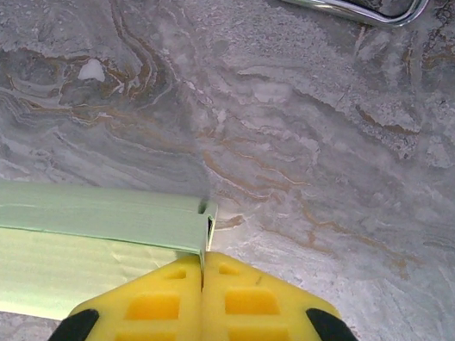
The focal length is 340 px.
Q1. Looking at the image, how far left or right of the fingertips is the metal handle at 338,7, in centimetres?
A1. right: 9.3

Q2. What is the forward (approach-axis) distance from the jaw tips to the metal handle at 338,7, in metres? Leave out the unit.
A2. 0.173

